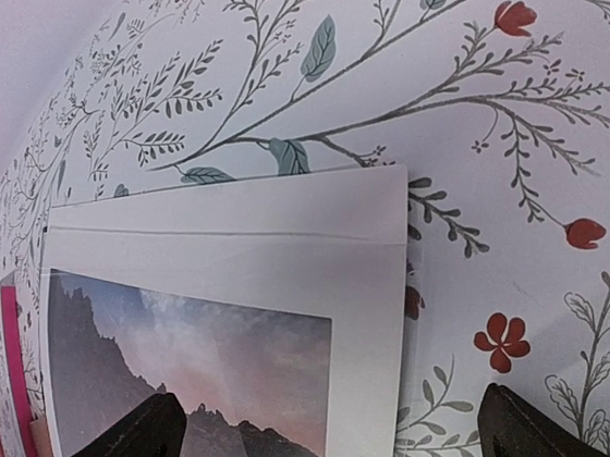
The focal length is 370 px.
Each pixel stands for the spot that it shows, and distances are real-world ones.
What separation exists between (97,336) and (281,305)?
149 millimetres

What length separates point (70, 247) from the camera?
0.240 m

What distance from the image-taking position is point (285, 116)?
14.3cm

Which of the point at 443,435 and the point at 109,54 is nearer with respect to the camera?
the point at 443,435

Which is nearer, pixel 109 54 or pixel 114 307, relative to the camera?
pixel 114 307

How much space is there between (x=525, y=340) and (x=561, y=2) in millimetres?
111

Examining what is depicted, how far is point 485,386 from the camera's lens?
0.094m

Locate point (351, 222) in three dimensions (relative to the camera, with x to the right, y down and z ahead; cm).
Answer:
(1.5, -0.2, 12.3)

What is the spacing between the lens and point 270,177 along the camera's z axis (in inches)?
5.61

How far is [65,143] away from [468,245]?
0.318 metres

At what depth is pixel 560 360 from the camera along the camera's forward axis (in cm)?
8.3

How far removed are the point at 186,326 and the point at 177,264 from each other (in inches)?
1.15

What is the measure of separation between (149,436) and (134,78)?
0.217m

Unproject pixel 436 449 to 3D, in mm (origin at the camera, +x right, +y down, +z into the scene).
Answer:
(41, 71, 98)

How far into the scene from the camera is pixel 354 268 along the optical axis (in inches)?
4.74

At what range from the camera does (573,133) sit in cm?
8.7

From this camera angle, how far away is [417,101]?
0.375 feet

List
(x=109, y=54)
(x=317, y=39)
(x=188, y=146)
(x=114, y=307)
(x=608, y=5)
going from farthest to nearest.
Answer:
(x=109, y=54)
(x=114, y=307)
(x=188, y=146)
(x=317, y=39)
(x=608, y=5)

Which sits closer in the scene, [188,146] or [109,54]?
[188,146]

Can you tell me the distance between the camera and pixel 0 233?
0.397 metres

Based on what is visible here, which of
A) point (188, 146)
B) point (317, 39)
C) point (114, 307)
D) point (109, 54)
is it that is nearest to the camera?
point (317, 39)

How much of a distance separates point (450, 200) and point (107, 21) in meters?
0.331

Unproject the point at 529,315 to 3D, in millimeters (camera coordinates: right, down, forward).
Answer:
(63, 25, 90)
